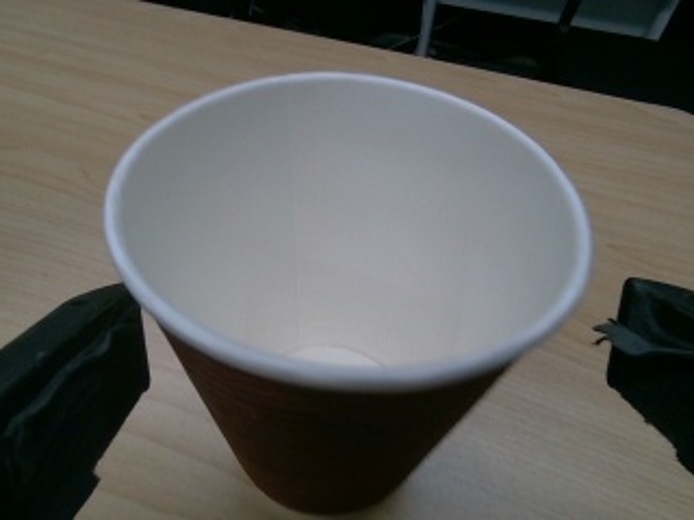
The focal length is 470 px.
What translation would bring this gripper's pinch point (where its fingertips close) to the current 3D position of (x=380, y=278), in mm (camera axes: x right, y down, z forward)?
(5, -1, 34)

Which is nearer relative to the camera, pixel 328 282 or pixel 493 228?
pixel 493 228

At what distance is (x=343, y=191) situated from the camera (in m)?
0.131

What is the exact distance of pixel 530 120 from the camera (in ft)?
1.117

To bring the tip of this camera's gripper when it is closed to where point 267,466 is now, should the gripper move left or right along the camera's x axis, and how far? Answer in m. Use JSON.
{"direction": "left", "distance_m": 0.024}

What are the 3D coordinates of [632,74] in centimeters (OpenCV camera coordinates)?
(57.7, -37.6, 96.5)

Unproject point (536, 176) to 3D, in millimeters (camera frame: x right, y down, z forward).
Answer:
(39, -17, 98)

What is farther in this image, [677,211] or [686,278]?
[677,211]

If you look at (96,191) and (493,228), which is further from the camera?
(96,191)

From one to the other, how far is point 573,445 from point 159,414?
150 mm

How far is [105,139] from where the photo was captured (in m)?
0.284

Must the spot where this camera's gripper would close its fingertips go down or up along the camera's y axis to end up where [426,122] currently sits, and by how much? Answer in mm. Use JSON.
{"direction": "up", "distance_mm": 40}

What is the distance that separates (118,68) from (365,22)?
1628 millimetres

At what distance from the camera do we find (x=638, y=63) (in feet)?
3.292

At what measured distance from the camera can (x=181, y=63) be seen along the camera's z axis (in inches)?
14.28

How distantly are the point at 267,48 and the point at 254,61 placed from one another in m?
0.028

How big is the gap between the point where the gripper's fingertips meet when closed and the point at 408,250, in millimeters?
27

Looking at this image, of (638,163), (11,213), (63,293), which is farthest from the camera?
(638,163)

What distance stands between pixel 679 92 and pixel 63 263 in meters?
1.098

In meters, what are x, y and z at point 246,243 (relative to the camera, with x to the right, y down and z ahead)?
(-0.027, -0.004, 0.127)

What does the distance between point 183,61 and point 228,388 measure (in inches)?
14.12

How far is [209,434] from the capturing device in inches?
6.45

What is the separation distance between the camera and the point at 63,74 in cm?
33.7

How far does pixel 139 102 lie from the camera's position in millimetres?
317

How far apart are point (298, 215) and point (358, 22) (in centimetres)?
179.8

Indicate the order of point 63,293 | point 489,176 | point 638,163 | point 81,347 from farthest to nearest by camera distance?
point 638,163 > point 63,293 > point 489,176 > point 81,347

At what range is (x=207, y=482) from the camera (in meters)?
0.153
